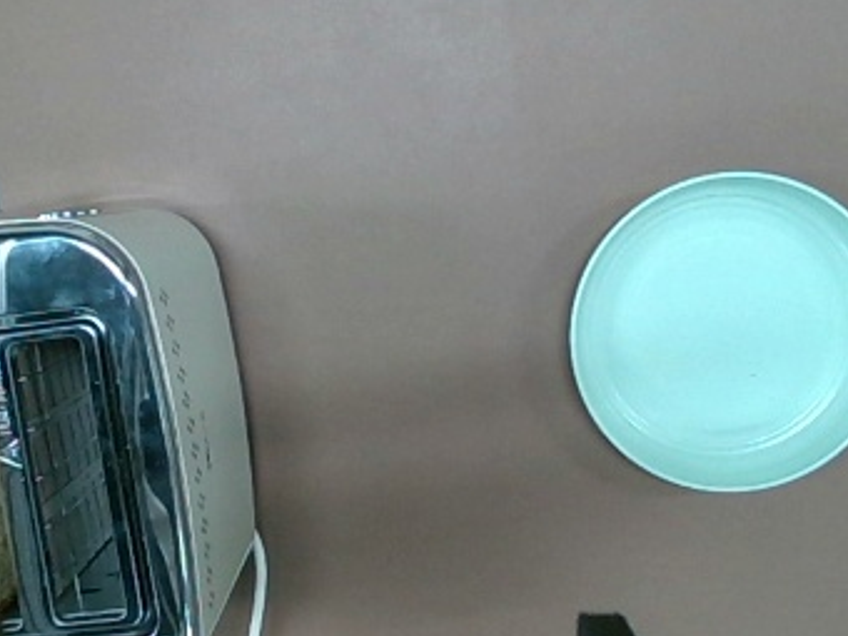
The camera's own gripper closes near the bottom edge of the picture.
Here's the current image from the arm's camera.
Compute the x-y correction (tool frame, no approach) needed to point the gripper at the toaster at (81, 318). Use m. Use a full sentence.
The in-plane displacement between the gripper axis and the toaster at (81, 318) amounts to 0.118 meters left and 0.014 meters up.

Robot, how far forward along the approach axis is the toaster at (81, 318) from your fingertips, in m? Use a full sentence.
The remaining forward travel before the fingers are even with the toaster at (81, 318) is 0.286 meters.

